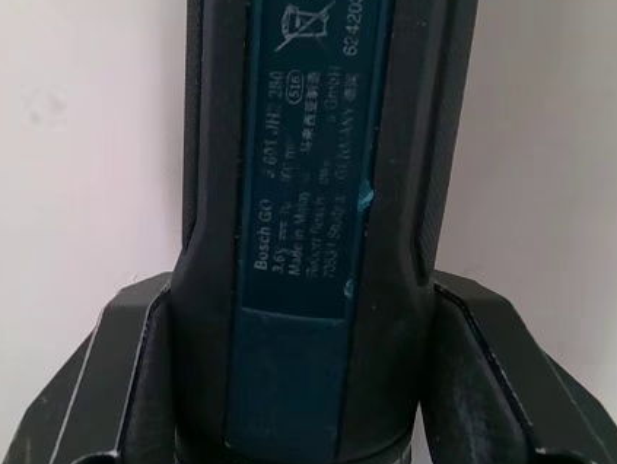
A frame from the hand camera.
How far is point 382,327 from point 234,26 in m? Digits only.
0.040
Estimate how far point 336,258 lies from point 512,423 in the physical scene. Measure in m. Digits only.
0.026
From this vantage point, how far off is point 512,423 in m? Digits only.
0.062
